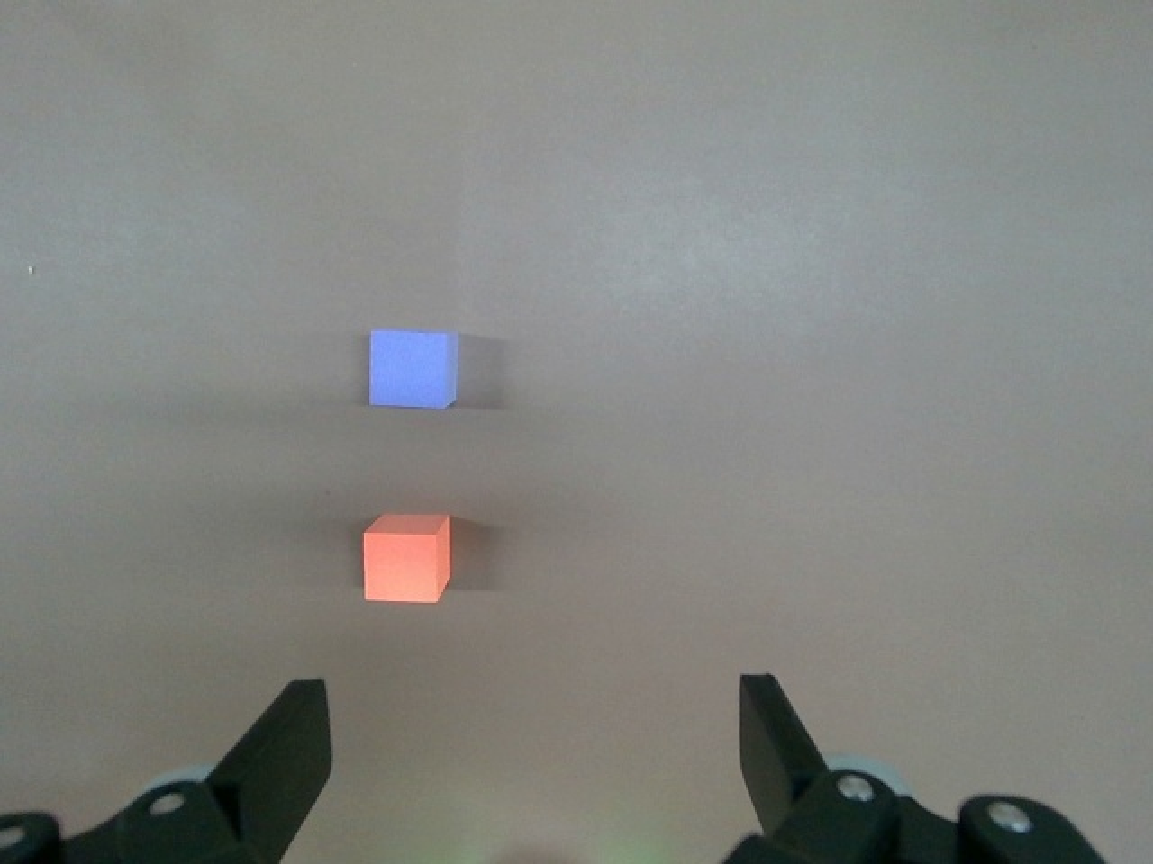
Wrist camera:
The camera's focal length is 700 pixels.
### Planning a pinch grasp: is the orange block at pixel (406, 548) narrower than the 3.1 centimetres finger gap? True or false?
False

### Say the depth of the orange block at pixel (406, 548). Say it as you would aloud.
Fifty-eight centimetres

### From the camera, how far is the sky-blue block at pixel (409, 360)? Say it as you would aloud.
Fifty-six centimetres

